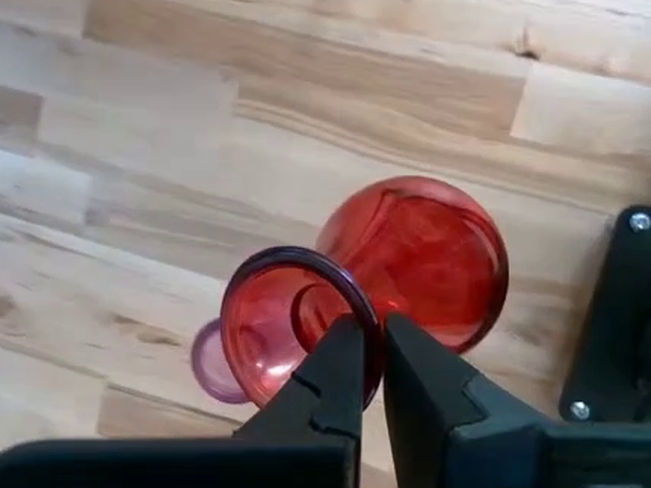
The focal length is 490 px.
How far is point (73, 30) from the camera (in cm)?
33.3
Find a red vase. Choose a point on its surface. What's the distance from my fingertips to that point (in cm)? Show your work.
Where the fingertips would meet: at (373, 335), depth ≈ 10.9 cm
Red vase: at (408, 257), depth ≈ 14.1 cm
Ahead = object depth - fingertip depth = 14.1 - 10.9 = 3.2 cm
Right of the fingertips ≈ 1.3 cm
Down from the fingertips ≈ -1.7 cm
Straight-line distance = sqrt(ahead^2 + right^2 + down^2) = sqrt(3.2^2 + 1.3^2 + (-1.7)^2) = 3.8 cm
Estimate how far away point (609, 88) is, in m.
0.278
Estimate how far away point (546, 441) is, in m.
0.039
